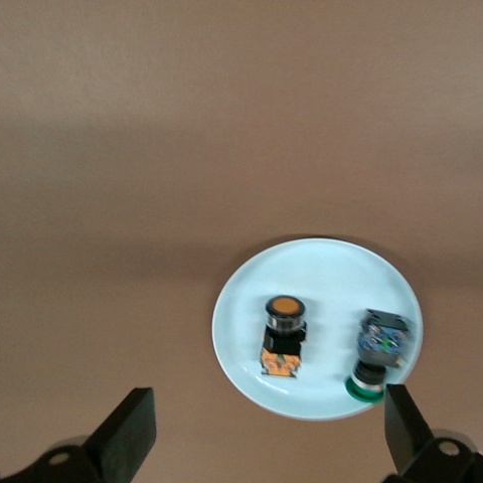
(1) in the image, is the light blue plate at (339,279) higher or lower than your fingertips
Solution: Higher.
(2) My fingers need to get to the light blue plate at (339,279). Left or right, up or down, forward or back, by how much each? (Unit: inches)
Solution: Right by 1.9 inches, then up by 0.7 inches, then forward by 7.2 inches.
